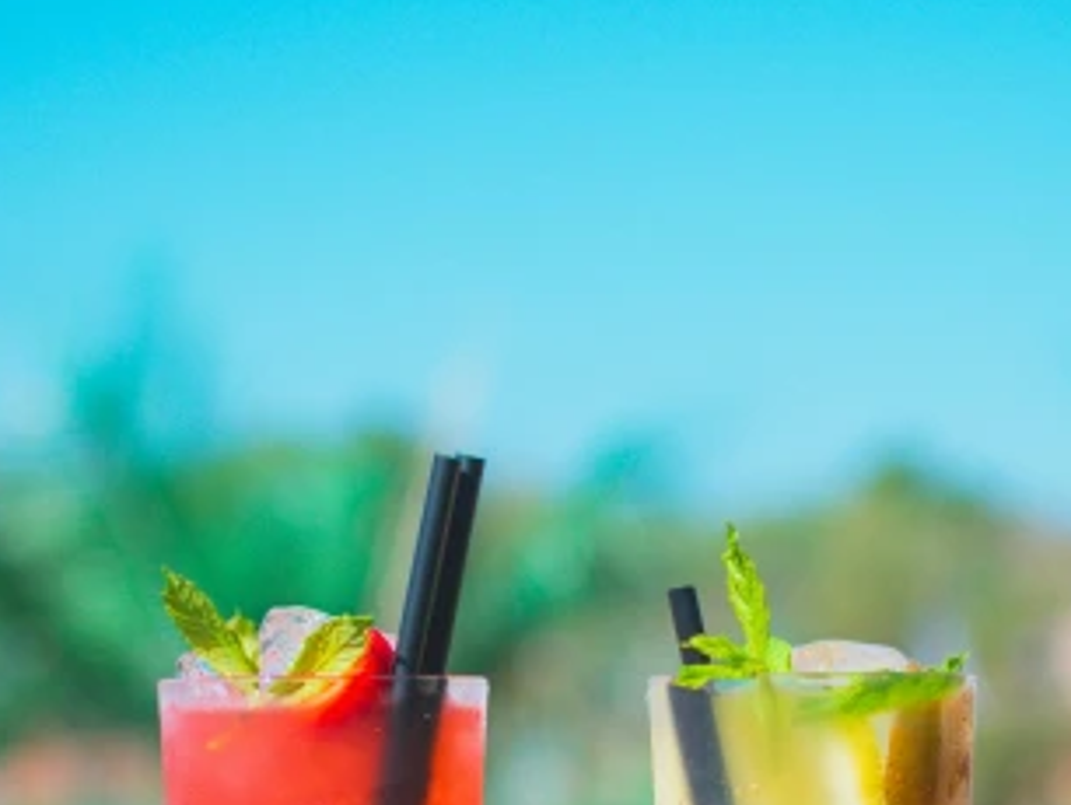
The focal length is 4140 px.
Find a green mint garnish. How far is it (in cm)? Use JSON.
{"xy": [782, 656], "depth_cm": 93.8}
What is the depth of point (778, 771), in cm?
93.1
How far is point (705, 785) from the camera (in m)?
0.940
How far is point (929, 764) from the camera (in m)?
0.939
